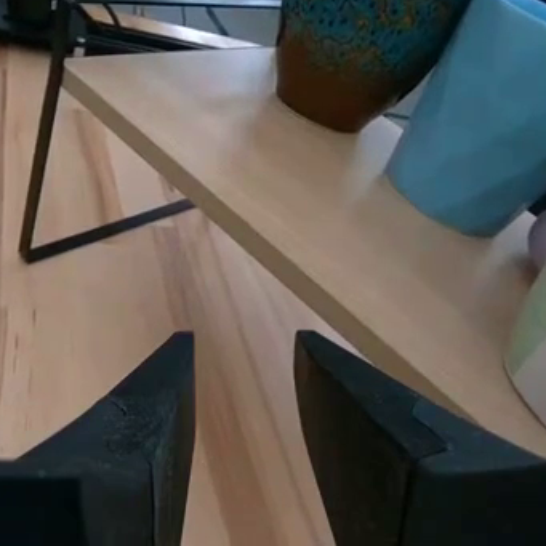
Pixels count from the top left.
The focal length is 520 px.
fingertip distance (the blue mug):
7.8 inches
